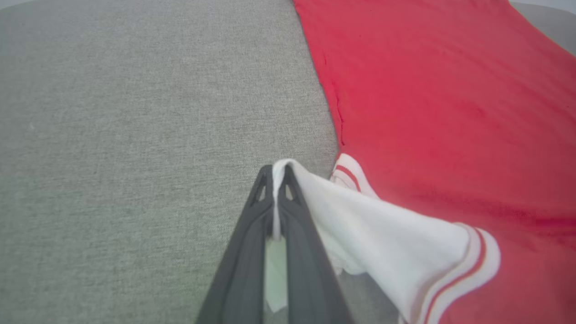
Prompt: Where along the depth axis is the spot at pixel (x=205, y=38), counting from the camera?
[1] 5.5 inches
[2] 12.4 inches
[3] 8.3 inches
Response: 3

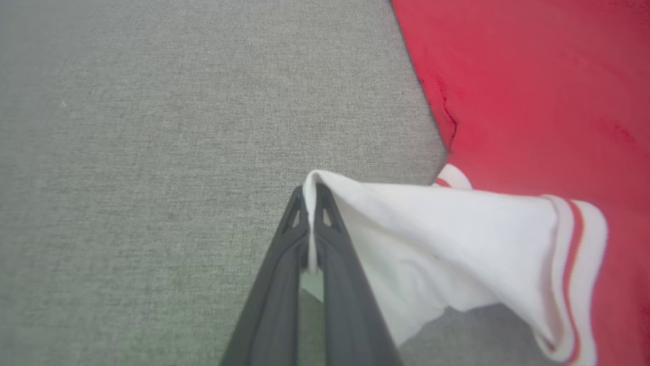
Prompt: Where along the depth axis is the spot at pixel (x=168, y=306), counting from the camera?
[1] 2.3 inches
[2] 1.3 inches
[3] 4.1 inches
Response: 3

